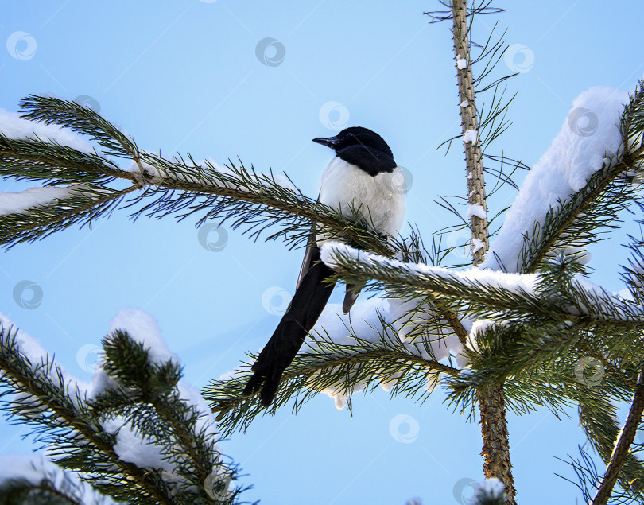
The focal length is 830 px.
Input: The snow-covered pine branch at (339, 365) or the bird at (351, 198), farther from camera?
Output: Looks like the bird.
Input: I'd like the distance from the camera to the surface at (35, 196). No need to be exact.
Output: About 92 cm.
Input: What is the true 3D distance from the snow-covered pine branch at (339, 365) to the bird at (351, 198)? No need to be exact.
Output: It comes to 25 cm.
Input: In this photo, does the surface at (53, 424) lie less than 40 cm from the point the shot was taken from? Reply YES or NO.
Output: NO
